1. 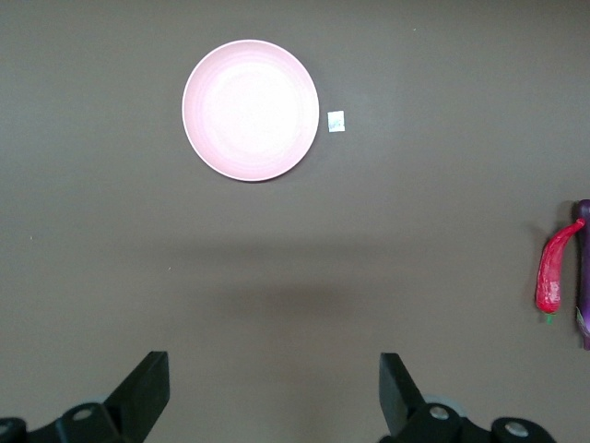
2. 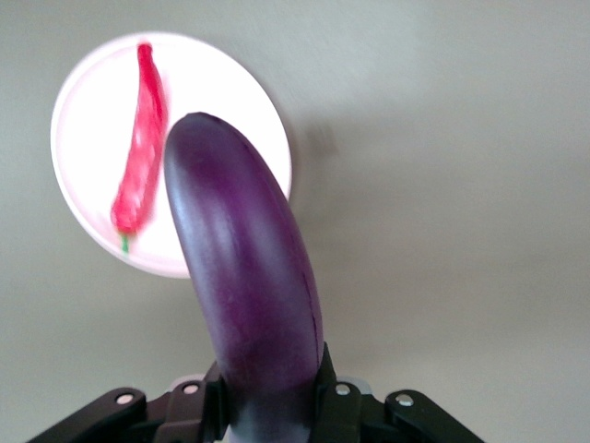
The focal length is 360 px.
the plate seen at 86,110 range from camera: 11.5 in
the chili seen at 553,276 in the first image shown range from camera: 22.1 in
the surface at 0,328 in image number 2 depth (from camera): 15.0 in
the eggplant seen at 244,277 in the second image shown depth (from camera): 3.7 in
